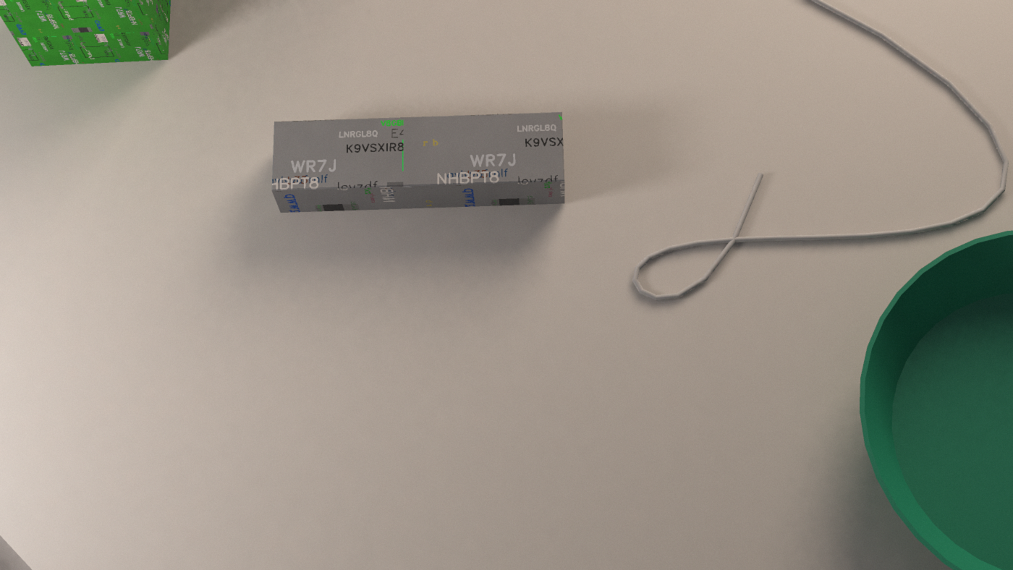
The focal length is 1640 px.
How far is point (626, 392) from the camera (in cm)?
104.2
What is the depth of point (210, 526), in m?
1.02
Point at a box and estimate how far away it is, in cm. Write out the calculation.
Pixel: (418, 162)
Edges: (273, 167), (563, 157)
Size in pixels = √((563 - 273)² + (167 - 157)²) = 290 px
True size ≈ 18.9 cm
Depth = focal length × true size / size in pixels = 1640 × 18.9 / 290 = 106.9 cm
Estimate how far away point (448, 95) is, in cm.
112.3
